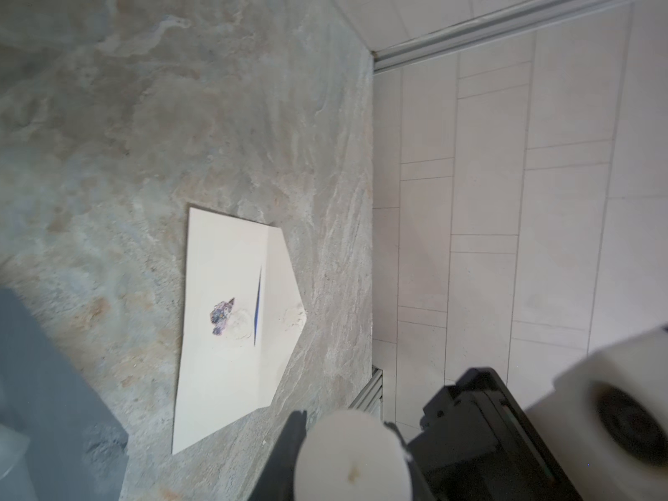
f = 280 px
As the crow flies, the surface at x=446, y=473 to the surface at x=462, y=436 is 0.017m.
The distance between the lens and the surface at x=390, y=70 is 0.687m.
From the surface at x=232, y=376 to the surface at x=390, y=70 it is 0.697m.
Of the surface at x=446, y=473 and the surface at x=19, y=369, the one in front from the camera's view is the surface at x=446, y=473.
Of the surface at x=462, y=436 and the surface at x=614, y=256, nearest the camera position is the surface at x=462, y=436.
The depth of the surface at x=39, y=161 is 0.182m.
